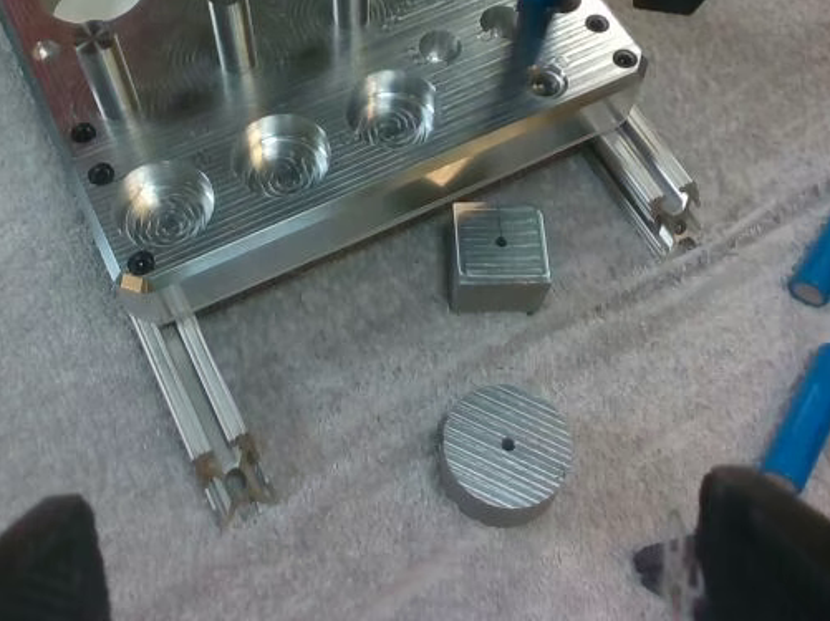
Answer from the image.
1. Seen from the camera, does reaching the round ribbed disc seen at [509, 447] from its right put the hand between the blue cylinder seen at [814, 282] and the round ribbed disc seen at [509, 447]?
yes
2. Sweeping your gaze up the frame from its lower edge, which would you notice first, the blue cylinder seen at [814, 282] or the round ribbed disc seen at [509, 447]?
the round ribbed disc
3. Turn the picture a quarter turn clockwise: would the round ribbed disc seen at [509, 447] be below or above the blue cylinder seen at [814, 282]?
above
